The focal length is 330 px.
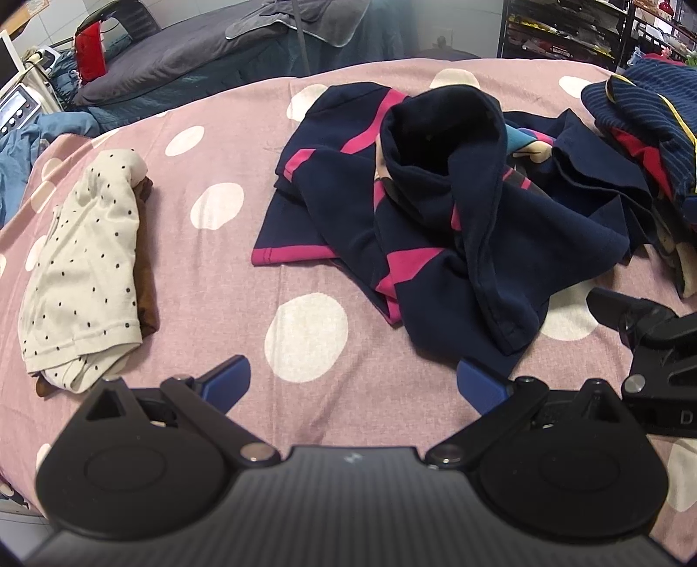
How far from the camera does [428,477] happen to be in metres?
0.054

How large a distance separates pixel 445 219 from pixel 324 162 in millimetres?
143

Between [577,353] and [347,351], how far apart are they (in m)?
0.168

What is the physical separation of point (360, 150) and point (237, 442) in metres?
0.293

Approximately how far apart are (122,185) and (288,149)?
19.1cm

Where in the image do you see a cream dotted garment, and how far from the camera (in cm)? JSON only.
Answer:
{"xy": [83, 271], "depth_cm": 24.8}

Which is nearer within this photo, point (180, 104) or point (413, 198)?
point (413, 198)

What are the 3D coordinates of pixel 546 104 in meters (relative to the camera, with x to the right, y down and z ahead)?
(0.243, -0.220, 0.306)

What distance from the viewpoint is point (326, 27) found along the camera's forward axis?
24.67 inches

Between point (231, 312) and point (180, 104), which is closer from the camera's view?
point (231, 312)

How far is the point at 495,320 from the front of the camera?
177 mm

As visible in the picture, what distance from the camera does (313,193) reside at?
272 millimetres

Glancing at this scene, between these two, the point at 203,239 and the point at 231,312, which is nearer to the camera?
the point at 231,312

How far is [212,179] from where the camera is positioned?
0.359m

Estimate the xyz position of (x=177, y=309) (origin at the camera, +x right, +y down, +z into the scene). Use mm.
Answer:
(-164, 27, 276)

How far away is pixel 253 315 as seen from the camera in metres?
0.261

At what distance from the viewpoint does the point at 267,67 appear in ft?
2.418

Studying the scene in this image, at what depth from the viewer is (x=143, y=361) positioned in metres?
0.248
